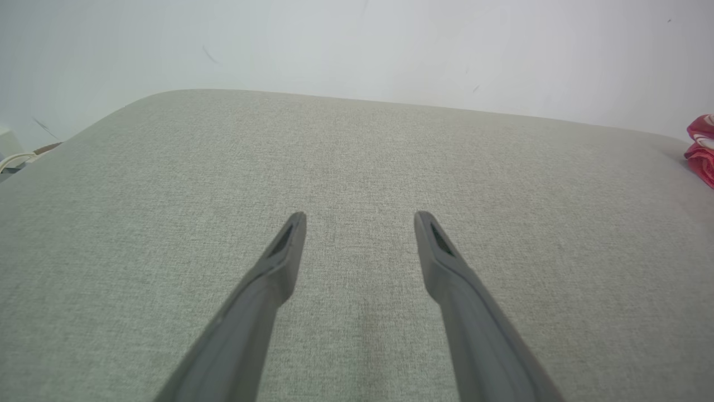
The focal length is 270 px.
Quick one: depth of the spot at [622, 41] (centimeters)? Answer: About 50.4 centimetres.
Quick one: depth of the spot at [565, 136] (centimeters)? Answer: About 35.7 centimetres.
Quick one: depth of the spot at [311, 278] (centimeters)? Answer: About 16.5 centimetres.
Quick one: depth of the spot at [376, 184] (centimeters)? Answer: About 23.0 centimetres.
